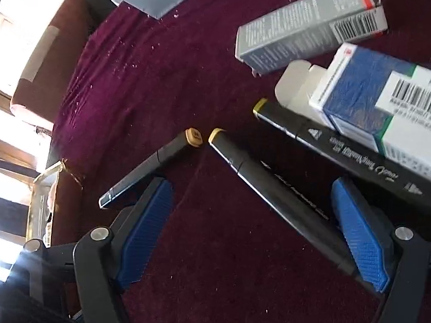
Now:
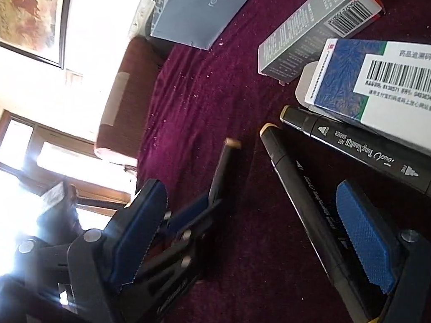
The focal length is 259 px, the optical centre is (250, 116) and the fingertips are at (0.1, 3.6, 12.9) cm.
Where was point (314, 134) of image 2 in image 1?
[301, 136]
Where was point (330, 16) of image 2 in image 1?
[339, 19]
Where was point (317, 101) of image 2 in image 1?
[327, 106]
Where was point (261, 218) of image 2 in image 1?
[214, 218]
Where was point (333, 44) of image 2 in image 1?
[351, 50]
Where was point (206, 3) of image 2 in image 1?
out of view
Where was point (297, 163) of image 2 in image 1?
[264, 164]
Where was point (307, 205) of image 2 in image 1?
[285, 201]
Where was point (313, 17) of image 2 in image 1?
[319, 14]
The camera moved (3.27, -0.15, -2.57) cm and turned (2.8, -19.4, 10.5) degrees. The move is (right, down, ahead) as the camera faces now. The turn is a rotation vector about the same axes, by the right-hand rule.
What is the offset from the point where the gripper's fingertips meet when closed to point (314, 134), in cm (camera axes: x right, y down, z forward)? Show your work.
In image 1: (301, 136)
Lens distortion: small
Corrected for the turn = (301, 136) rotated by (-2.8, 19.4, -10.5) degrees = (407, 133)
Disparity in x = 407 - 314 = 93 px
Pixels from centre = 407 - 250 = 157 px
Depth = (focal length · move right - pixels from centre · move ahead) / disparity = (259 · 3.27 - 157 · (-2.57)) / 93 = (846.93 - (-403.49)) / 93 = 1250.42 / 93 = 13.4 cm
Right of the camera = (x - centre x) · depth / focal length = (314 - 250) · 13.4 / 259 = 3.3 cm
Down from the camera = (y - centre y) · depth / focal length = (134 - 116) · 13.4 / 259 = 0.9 cm
Offset = (right, down, depth) - fingertips = (3.3, 0.9, 13.4) - (0.1, 3.6, 12.9) = (3.2, -2.7, 0.5) cm
Would the fingertips close on that exact spot? no
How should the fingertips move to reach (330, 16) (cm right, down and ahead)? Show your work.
In image 1: (339, 19)
Lens distortion: significant, but it mostly cancels in the depth
Corrected for the turn = (339, 19) rotated by (-2.8, 19.4, -10.5) degrees = (428, -9)
Disparity in x = 428 - 330 = 98 px
Pixels from centre = 428 - 250 = 178 px
Depth = (focal length · move right - pixels from centre · move ahead) / disparity = (259 · 3.27 - 178 · (-2.57)) / 98 = (846.93 - (-457.46)) / 98 = 1304.39 / 98 = 13.3 cm
Right of the camera ≈ 4.5 cm
Down from the camera ≈ -5.7 cm
Offset = (right, down, depth) - fingertips = (4.5, -5.7, 13.3) - (0.1, 3.6, 12.9) = (4.4, -9.3, 0.4) cm
Would the fingertips close on that exact spot? no
